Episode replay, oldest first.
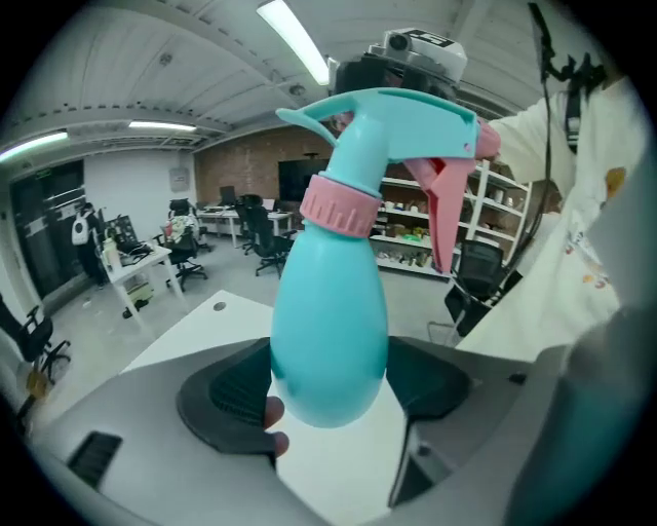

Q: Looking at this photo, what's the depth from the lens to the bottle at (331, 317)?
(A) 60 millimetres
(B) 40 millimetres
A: A
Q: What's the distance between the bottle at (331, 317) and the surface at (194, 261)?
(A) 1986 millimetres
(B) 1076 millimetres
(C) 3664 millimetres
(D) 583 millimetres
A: C
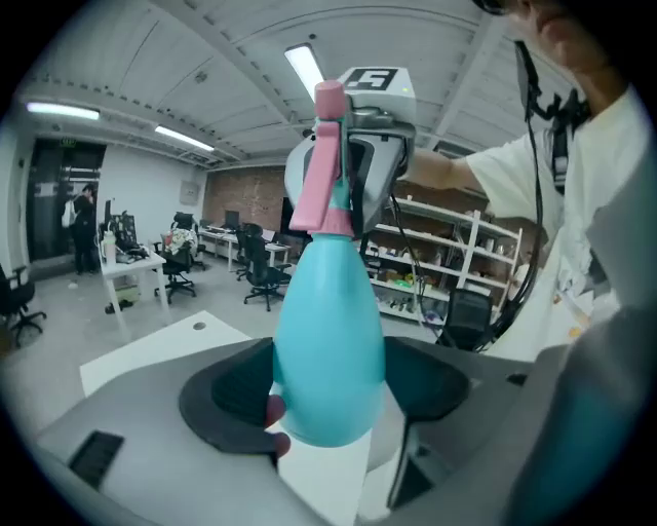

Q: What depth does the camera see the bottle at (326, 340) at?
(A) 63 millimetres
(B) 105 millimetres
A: A
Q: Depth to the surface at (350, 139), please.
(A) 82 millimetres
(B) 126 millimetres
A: B
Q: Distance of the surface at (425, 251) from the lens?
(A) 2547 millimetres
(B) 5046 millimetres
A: A
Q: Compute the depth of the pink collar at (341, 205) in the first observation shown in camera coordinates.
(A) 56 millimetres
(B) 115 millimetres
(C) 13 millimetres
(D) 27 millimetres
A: A
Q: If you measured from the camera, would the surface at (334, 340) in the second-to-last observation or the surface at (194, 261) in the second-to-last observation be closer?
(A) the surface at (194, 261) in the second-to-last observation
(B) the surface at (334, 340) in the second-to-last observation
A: B
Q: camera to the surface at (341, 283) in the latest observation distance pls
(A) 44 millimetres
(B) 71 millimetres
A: B
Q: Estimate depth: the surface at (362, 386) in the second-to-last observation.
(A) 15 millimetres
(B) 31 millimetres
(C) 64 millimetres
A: C
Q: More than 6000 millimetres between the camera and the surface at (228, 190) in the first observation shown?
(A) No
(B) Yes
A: A
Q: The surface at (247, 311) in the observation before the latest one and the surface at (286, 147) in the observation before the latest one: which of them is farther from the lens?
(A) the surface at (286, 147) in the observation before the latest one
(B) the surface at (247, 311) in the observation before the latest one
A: A
